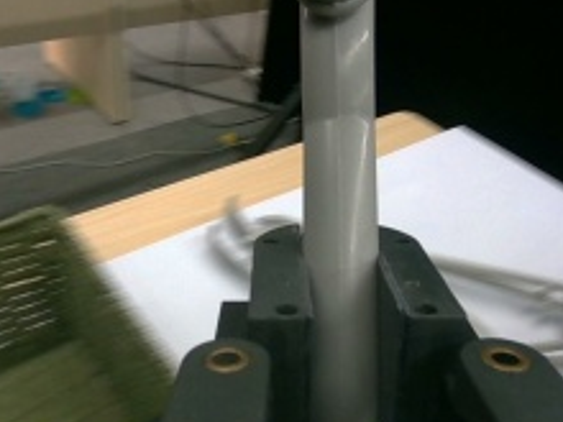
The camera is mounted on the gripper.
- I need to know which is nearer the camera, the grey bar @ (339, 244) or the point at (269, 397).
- The nearer one is the point at (269, 397).
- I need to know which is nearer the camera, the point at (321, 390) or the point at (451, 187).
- The nearer one is the point at (321, 390).
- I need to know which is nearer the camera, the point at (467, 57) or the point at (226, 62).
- The nearer one is the point at (467, 57).
